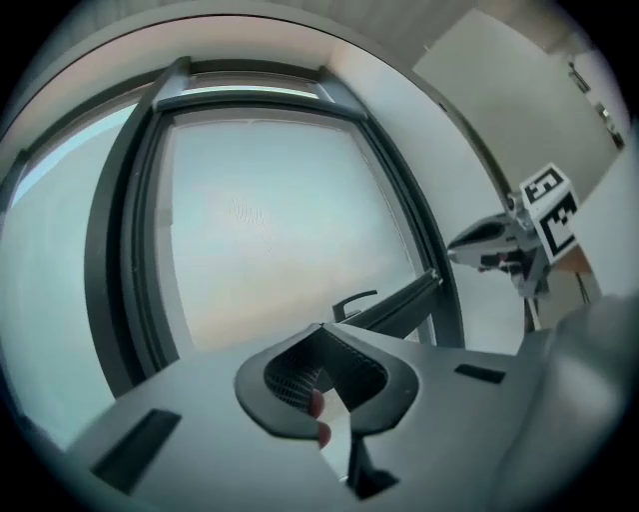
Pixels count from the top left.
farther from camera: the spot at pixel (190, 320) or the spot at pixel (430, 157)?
spot at pixel (430, 157)
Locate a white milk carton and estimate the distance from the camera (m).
No white milk carton visible.
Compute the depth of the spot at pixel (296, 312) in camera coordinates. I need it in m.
0.336
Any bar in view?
Yes.
